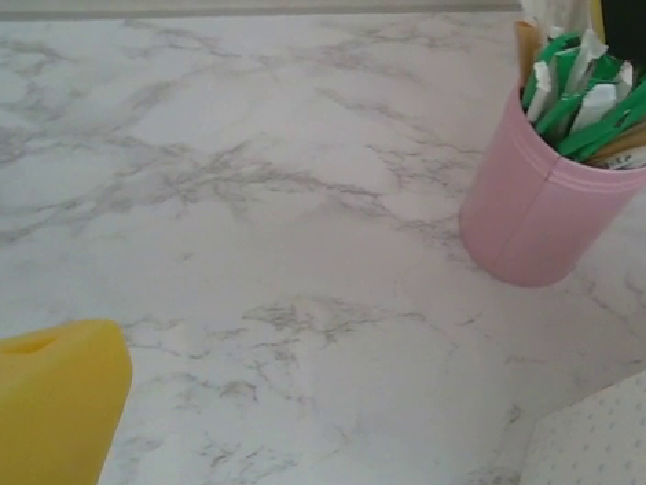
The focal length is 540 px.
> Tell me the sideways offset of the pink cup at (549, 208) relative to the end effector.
9.3cm right
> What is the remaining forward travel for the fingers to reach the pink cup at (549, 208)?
22.3cm
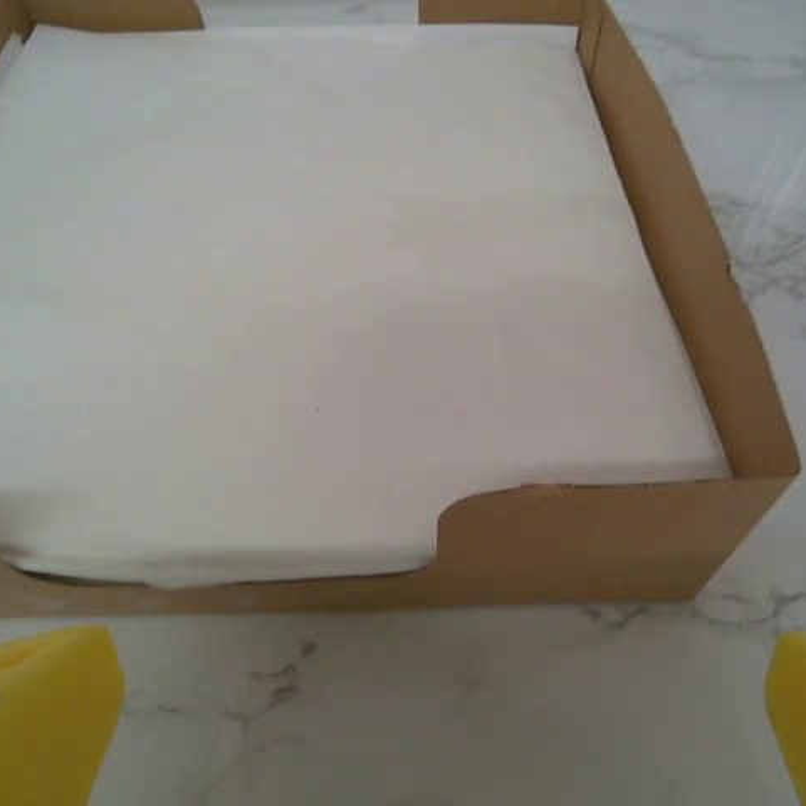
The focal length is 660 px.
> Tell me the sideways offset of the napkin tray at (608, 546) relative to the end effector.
3.2cm right
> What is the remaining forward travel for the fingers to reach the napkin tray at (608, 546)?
3.7cm
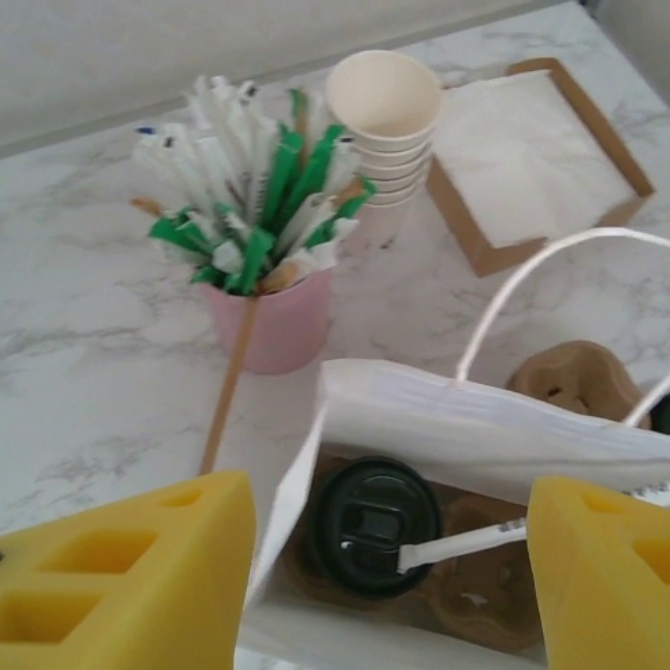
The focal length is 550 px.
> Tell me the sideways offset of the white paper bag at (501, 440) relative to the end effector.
5.7cm right
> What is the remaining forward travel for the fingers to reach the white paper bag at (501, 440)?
15.7cm
